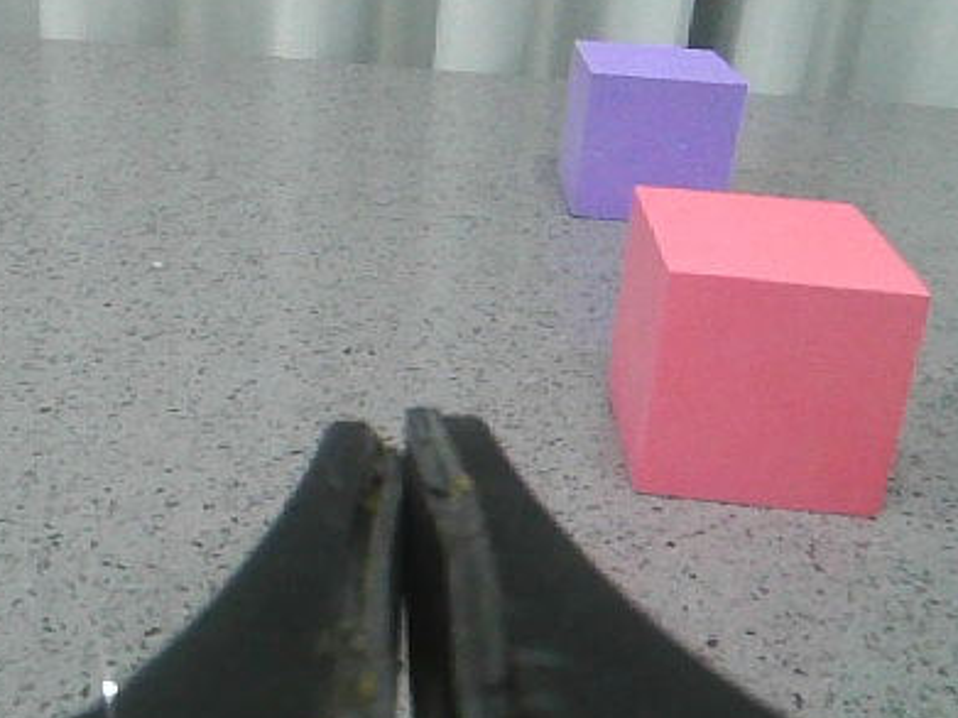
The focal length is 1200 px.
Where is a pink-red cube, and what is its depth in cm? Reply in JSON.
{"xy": [765, 346], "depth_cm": 28.0}
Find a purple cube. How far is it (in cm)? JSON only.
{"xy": [655, 131], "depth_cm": 47.1}
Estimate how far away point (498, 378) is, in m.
0.346
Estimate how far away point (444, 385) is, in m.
0.339
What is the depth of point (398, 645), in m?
0.102
